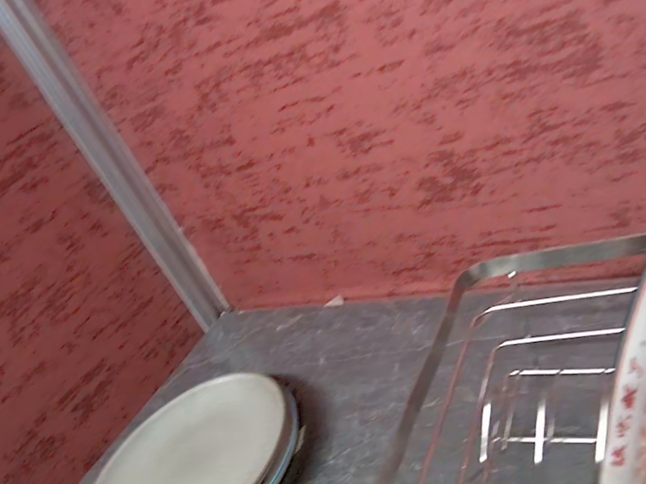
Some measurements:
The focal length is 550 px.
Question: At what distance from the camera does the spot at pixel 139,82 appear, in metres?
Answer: I'd estimate 0.681 metres.

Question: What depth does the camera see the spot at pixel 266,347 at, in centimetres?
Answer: Roughly 67.3 centimetres.

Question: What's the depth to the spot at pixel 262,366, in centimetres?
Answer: Roughly 64.2 centimetres from the viewpoint.

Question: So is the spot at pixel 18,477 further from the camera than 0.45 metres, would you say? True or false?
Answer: True

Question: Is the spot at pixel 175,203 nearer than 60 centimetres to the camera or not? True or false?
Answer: False

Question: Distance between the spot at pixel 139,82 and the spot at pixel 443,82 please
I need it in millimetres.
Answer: About 368 millimetres apart.

